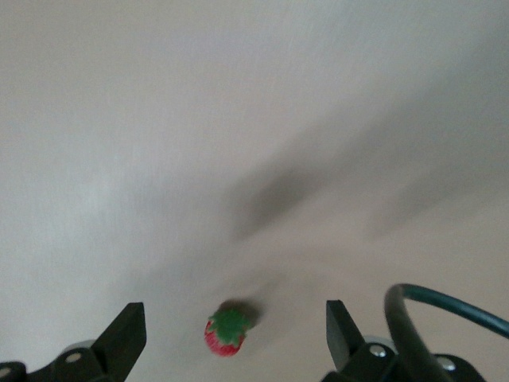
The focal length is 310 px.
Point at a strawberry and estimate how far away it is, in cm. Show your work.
Pixel: (227, 326)
Edge pixels: (213, 353), (236, 310)
Size in pixels = √((236 − 213)² + (353 − 310)²) = 49 px
True size ≈ 3.5 cm
Depth = focal length × true size / size in pixels = 310 × 3.5 / 49 = 22.1 cm
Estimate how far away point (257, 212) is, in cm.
21.4
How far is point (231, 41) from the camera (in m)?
0.183
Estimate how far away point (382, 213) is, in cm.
21.0
